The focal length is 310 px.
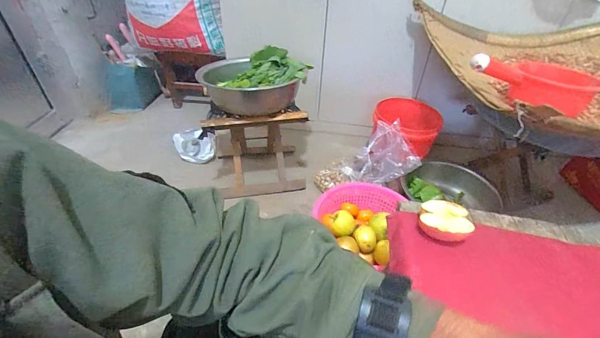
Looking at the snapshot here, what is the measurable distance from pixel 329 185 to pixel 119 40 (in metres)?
1.252

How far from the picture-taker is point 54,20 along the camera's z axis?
121.5 cm

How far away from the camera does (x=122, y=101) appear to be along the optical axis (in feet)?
4.668

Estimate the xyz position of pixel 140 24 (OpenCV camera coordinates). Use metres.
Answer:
(-0.670, -0.607, 1.283)

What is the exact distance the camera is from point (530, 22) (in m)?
1.082

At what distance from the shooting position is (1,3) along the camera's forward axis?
3.668ft

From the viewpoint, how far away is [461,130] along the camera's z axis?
1.173 meters

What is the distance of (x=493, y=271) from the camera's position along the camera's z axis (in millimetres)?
633

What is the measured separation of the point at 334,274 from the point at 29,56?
156.2cm

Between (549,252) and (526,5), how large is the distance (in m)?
0.917

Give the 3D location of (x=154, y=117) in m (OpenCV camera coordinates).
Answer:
(-0.696, -0.248, 1.463)

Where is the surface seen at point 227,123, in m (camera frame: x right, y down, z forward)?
(-0.209, -0.131, 0.875)

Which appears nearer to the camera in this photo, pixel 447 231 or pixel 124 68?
pixel 447 231

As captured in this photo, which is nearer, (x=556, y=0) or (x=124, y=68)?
(x=556, y=0)

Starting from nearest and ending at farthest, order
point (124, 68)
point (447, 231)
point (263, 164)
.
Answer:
point (447, 231) → point (263, 164) → point (124, 68)

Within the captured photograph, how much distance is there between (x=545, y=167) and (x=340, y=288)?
1304mm

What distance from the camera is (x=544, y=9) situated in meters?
1.046

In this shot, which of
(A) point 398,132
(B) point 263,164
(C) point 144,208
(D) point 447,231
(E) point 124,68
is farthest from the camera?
(E) point 124,68

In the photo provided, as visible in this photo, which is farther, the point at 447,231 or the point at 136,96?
the point at 136,96

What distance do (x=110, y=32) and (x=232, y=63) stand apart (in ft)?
2.773

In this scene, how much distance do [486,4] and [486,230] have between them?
2.950ft

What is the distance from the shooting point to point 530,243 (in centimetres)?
60.0

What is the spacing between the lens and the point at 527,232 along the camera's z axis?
0.600 m
